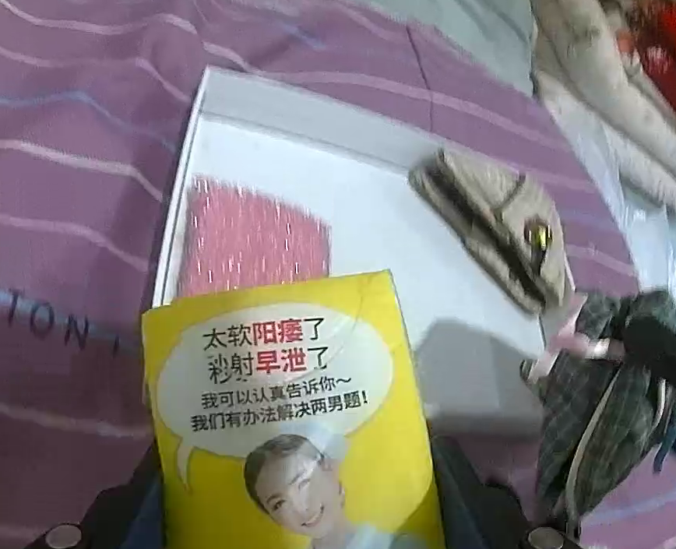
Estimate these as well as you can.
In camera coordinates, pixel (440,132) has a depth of 14.2 inches.
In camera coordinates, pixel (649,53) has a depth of 23.8 inches.
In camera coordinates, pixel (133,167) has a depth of 9.0 inches.
